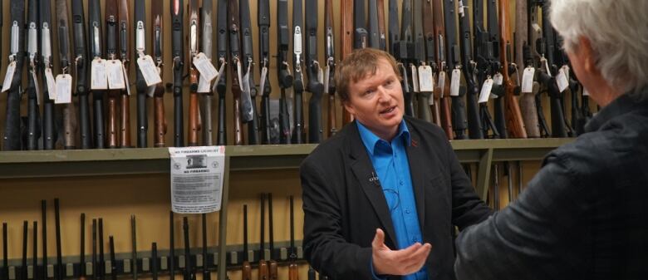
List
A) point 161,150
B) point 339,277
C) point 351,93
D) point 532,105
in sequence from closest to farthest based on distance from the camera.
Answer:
1. point 339,277
2. point 351,93
3. point 161,150
4. point 532,105

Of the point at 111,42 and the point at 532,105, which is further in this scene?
the point at 532,105

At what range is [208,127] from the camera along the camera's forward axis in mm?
2957

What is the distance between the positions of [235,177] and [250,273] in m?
0.56

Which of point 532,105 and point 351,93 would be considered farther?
point 532,105

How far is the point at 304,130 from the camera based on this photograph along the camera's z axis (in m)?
3.10

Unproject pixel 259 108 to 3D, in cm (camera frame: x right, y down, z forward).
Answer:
(-36, -18, 314)

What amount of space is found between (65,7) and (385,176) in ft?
6.60

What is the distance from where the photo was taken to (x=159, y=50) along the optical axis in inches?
114

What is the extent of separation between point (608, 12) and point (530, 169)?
336cm

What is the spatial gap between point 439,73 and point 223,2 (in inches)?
52.8

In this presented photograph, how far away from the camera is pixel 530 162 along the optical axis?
3945mm

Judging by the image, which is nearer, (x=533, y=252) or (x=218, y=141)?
(x=533, y=252)

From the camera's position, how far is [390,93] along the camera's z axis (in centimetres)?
186

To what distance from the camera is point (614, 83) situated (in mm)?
838

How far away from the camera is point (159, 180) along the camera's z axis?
3.17 metres

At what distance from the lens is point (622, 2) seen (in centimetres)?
79

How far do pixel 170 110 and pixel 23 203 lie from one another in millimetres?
909

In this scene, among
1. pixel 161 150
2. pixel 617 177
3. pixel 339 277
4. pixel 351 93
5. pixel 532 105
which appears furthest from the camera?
pixel 532 105

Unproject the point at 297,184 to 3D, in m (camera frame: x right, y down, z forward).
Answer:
(-0.17, 0.27, 3.40)

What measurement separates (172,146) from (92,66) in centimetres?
57

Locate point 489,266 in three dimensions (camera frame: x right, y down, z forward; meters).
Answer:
(0.25, 0.19, 0.85)

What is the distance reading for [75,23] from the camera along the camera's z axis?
9.23 ft
